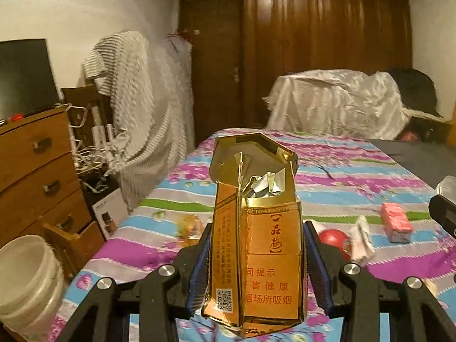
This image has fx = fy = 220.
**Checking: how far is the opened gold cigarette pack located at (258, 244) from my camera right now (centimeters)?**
about 10.2 cm

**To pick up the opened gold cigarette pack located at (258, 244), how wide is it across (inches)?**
about 1.8 in

